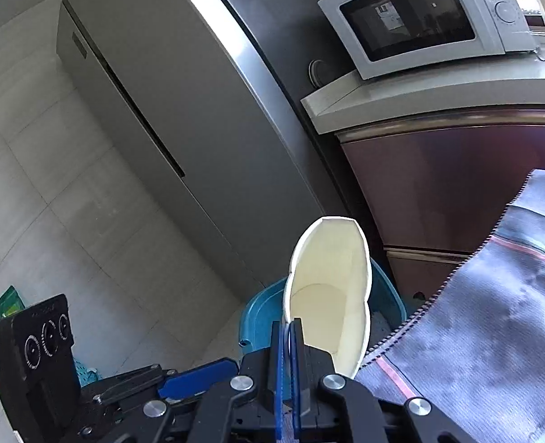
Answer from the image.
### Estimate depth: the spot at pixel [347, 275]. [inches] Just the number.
6.2

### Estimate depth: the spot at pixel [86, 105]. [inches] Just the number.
40.6

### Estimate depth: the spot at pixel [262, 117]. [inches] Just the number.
20.1

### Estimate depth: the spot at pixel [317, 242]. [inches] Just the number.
6.0

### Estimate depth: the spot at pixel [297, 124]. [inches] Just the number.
21.7

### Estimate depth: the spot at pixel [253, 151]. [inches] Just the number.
23.6

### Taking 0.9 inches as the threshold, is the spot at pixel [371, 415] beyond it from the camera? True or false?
true

